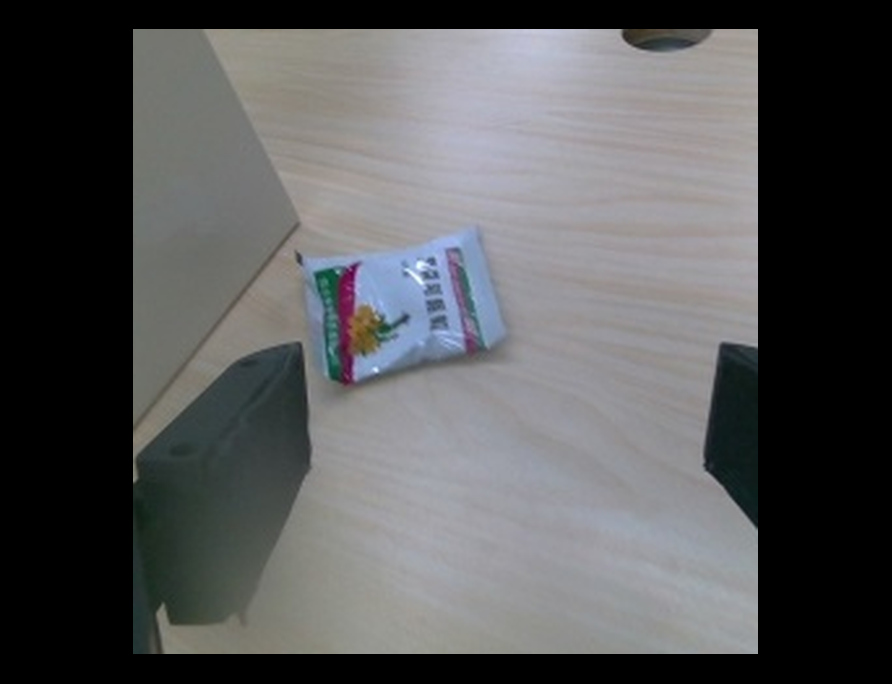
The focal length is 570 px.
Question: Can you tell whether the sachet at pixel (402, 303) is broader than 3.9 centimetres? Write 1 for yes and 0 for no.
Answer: 1

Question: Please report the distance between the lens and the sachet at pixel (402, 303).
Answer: 22.5 centimetres

